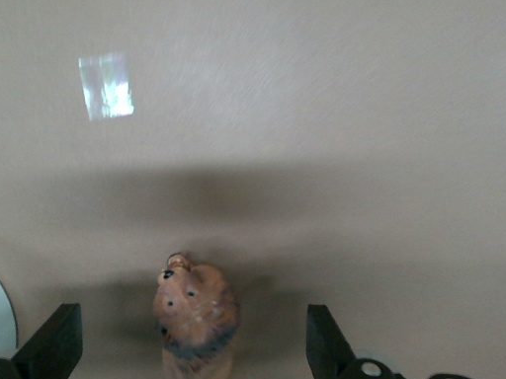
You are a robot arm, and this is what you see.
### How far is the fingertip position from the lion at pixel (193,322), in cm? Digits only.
2.9

